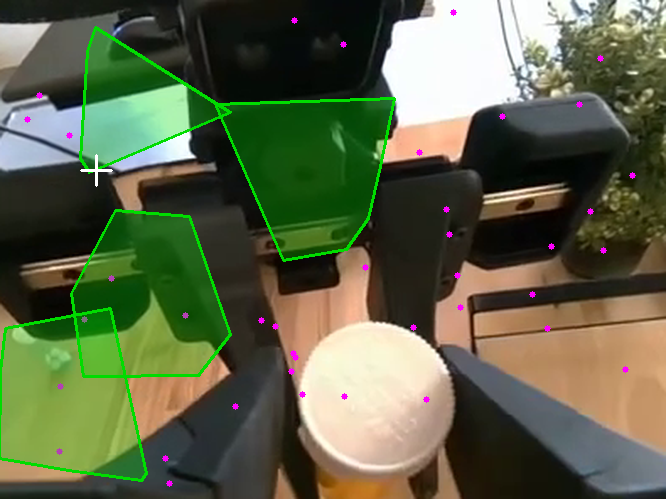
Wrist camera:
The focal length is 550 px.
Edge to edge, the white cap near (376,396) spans 2.5 cm.
